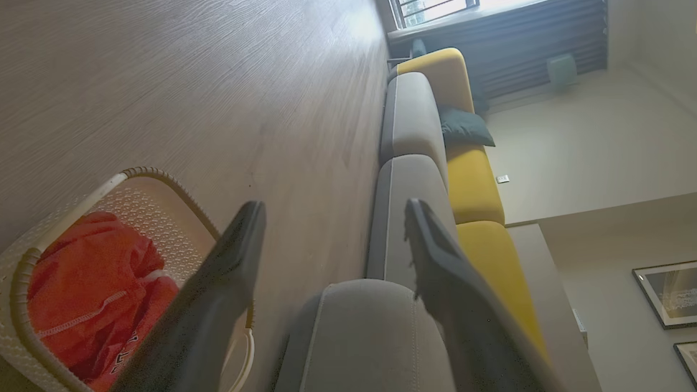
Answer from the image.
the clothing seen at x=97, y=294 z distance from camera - 15.7 in.
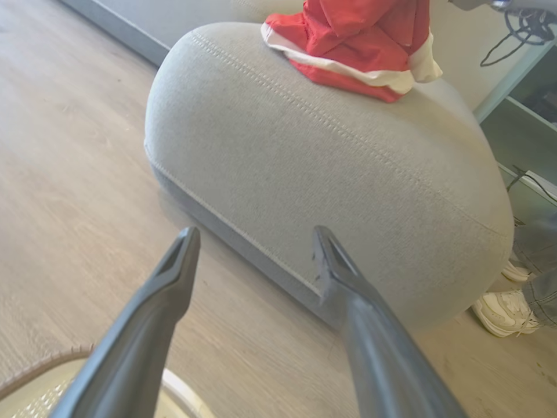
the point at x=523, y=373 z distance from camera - 28.4 in.
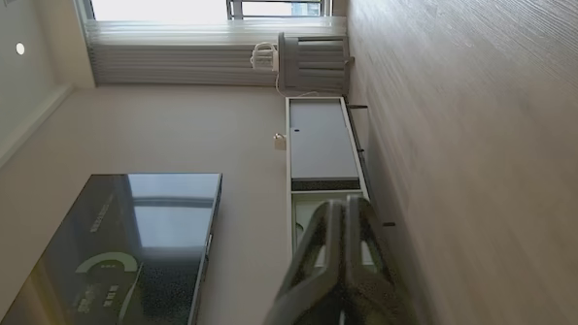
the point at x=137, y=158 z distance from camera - 124.9 in.
